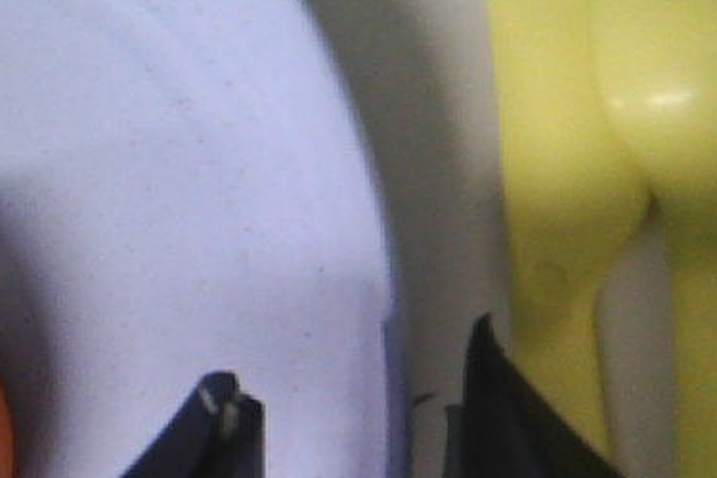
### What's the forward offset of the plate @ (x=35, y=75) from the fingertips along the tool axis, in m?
about 0.077 m

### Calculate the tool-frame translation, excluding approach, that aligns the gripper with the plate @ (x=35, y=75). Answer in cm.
6.1 cm left, 2.6 cm up

